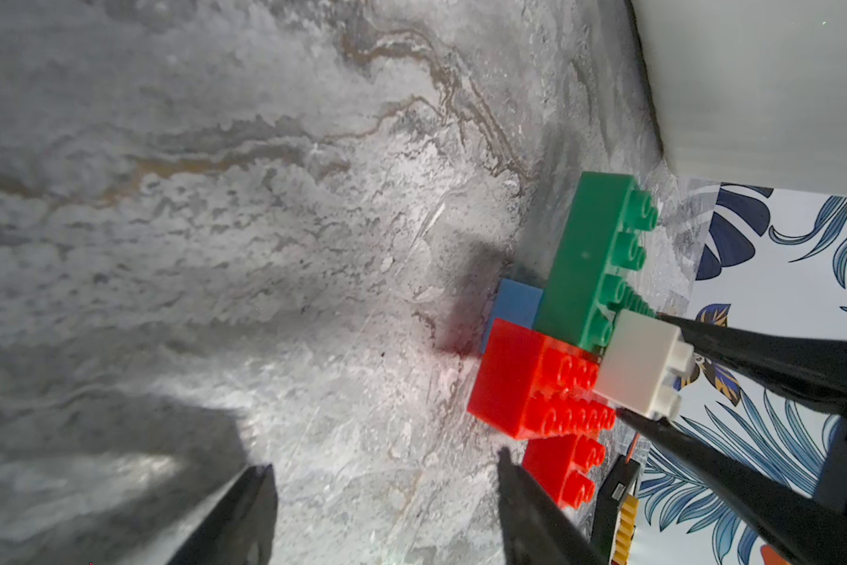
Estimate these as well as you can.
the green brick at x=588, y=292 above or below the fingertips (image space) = above
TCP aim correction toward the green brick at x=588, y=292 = 0.075 meters right, then 0.013 meters up
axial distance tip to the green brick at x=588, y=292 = 0.065 meters
